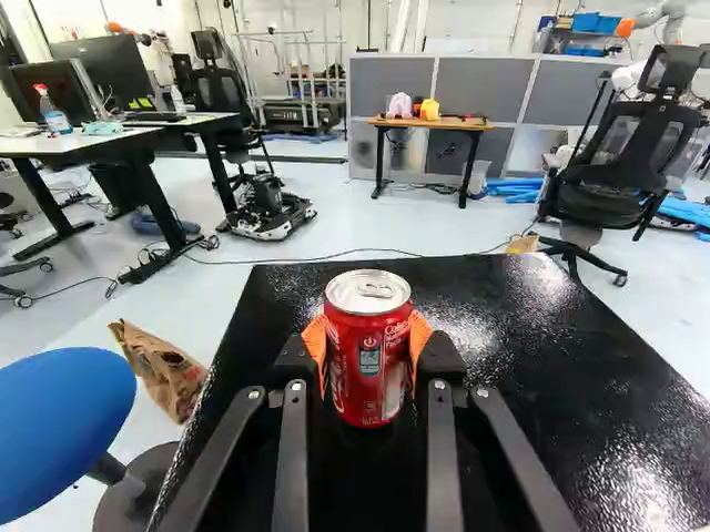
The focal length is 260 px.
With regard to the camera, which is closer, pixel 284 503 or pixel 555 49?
pixel 284 503

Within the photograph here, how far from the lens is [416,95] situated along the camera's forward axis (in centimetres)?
245.4

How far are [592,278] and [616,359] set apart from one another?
1.859 metres

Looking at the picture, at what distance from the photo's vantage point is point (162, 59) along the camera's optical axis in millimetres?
5893

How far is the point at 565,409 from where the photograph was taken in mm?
230

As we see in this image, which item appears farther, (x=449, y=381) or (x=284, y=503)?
(x=449, y=381)

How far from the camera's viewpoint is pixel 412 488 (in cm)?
18.5

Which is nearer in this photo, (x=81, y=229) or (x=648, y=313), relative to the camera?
(x=648, y=313)

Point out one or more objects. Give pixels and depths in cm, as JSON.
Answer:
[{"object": "brown bag", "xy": [162, 369], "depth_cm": 87.0}, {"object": "red can", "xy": [371, 360], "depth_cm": 16.5}]

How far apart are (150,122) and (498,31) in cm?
719.4

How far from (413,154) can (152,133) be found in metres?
2.265

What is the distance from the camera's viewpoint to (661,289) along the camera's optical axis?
1.611 metres

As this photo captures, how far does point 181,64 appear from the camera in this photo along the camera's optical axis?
5790 mm

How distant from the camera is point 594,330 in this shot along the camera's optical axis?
0.303m

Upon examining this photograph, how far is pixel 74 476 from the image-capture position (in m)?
0.367

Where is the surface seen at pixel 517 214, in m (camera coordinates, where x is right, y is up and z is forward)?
(1.407, 0.605, 2.449)

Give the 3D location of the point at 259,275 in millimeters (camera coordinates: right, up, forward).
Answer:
(-152, 6, 374)

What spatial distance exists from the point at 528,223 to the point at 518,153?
924mm
